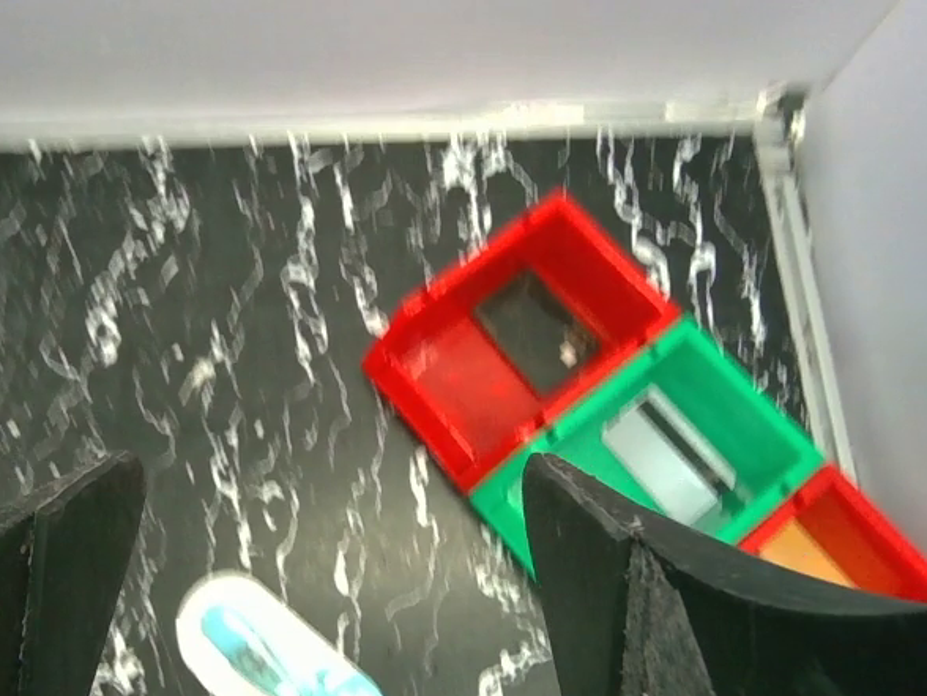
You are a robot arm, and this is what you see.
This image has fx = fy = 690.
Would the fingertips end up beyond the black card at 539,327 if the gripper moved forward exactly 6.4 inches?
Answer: no
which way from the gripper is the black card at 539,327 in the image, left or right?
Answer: right
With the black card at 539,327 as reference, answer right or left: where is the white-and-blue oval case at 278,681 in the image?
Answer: left
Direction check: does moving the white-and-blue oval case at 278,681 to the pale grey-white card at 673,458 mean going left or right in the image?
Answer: right
